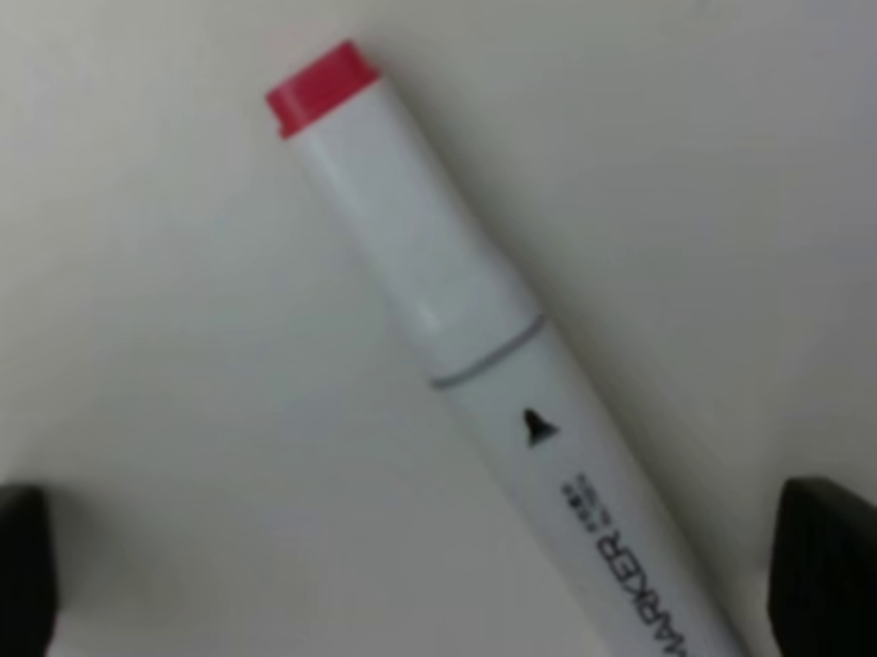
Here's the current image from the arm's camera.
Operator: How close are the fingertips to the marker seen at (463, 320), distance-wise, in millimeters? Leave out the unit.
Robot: 33
